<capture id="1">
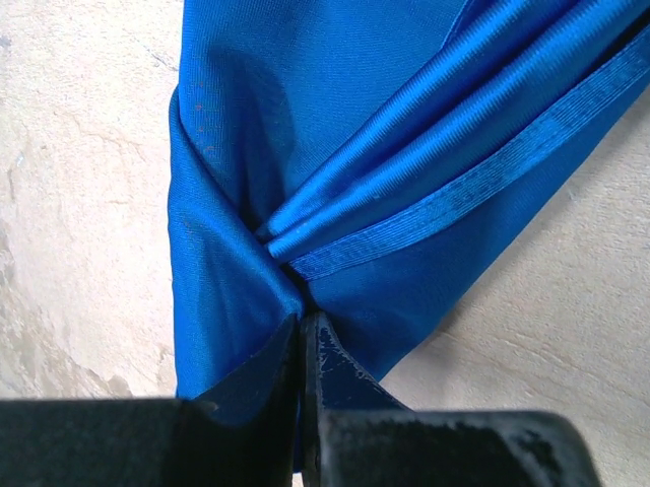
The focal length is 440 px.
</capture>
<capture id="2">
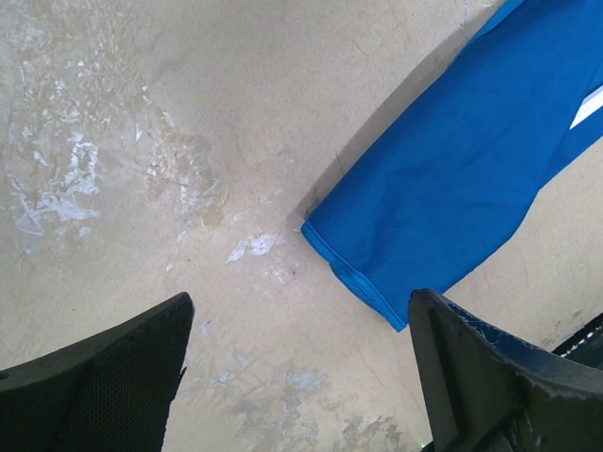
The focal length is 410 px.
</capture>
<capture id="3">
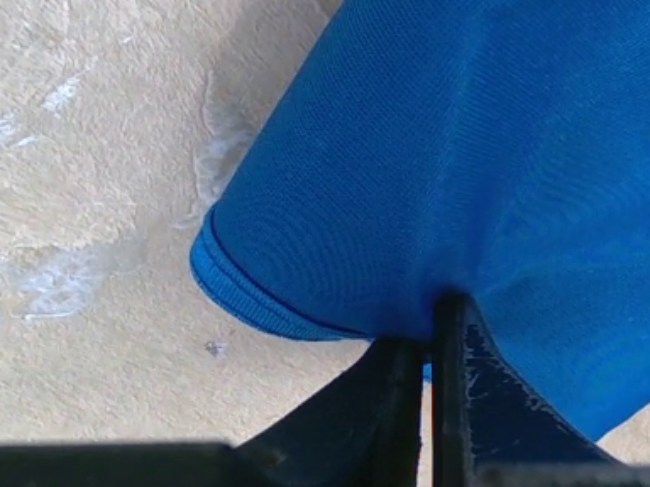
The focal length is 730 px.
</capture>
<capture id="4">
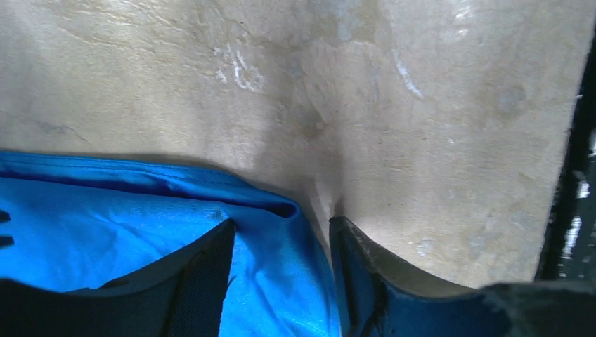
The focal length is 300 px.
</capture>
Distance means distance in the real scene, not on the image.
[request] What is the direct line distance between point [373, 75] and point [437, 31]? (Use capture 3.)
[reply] 11 mm
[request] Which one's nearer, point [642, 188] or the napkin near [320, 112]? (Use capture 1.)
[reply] point [642, 188]
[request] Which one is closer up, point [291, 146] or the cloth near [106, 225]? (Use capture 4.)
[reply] point [291, 146]
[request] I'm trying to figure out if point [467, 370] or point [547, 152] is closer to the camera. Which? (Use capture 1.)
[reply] point [547, 152]
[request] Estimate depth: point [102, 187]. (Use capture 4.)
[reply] 157 mm
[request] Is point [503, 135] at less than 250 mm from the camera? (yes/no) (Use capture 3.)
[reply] yes
